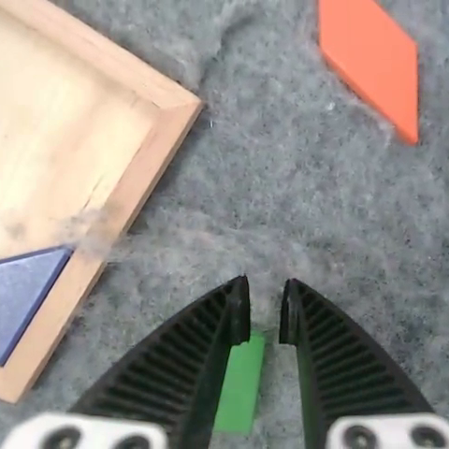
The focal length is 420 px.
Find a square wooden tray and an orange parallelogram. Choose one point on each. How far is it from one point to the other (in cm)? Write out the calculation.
Square wooden tray: at (160, 131), depth ~ 14.6 cm
Orange parallelogram: at (370, 56), depth ~ 15.3 cm
Gap across the image ~ 7.9 cm
Depth gap = 15.3 - 14.6 = 0.7 cm
Distance = sqrt(gap across the image**2 + depth gap**2) = sqrt(7.9**2 + 0.7**2) = 7.9 cm
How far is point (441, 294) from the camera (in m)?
0.166
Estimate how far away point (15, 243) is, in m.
0.146
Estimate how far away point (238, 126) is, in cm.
15.6
